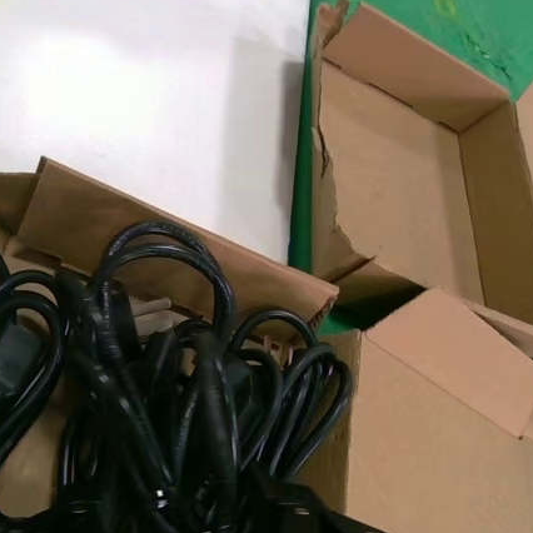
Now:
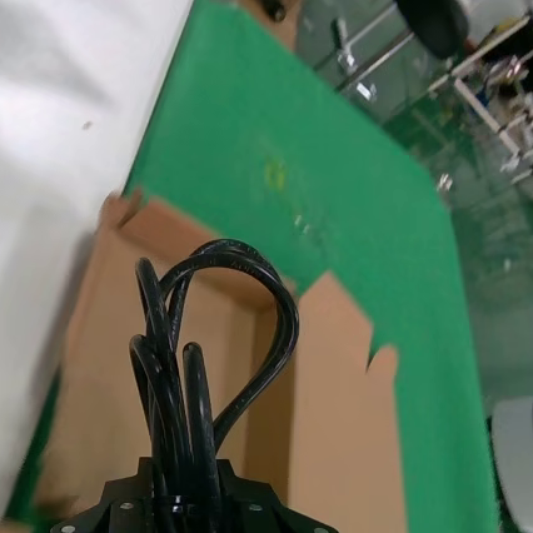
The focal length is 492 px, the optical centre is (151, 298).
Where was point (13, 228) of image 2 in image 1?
[225, 57]
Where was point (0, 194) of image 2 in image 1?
[206, 28]
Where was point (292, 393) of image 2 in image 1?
[528, 191]
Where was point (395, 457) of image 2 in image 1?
out of view
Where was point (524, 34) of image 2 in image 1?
out of view
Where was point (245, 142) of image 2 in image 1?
out of view
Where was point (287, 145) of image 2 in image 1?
out of view
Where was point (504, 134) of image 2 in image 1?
out of view
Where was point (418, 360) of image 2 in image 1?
out of view
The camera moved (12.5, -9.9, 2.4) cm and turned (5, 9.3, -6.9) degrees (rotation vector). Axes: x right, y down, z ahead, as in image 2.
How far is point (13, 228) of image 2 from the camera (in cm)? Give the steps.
Same point in image 1: (225, 57)
Lens distortion: small
With the camera's turn undone = (225, 57) rotated by (-5, -9.3, 6.9) degrees = (168, 117)
Parallax in x = 168 - 13 = 155 px
Pixels from centre = 168 - 151 = 17 px
Depth = (focal length * move right - pixels from centre * move ahead) / parallax = (492 * 12.5 - 17 * 2.4) / 155 = (6150 - 40.8) / 155 = 6109.2 / 155 = 39.4 cm
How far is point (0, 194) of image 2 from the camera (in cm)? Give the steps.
Same point in image 1: (206, 28)
Lens distortion: small
With the camera's turn undone = (206, 28) rotated by (-5, -9.3, 6.9) degrees = (153, 87)
Parallax in x = 153 - 0 = 153 px
Pixels from centre = 153 - 151 = 2 px
Depth = (focal length * move right - pixels from centre * move ahead) / parallax = (492 * 12.5 - 2 * 2.4) / 153 = (6150 - 4.8) / 153 = 6145.2 / 153 = 40.2 cm
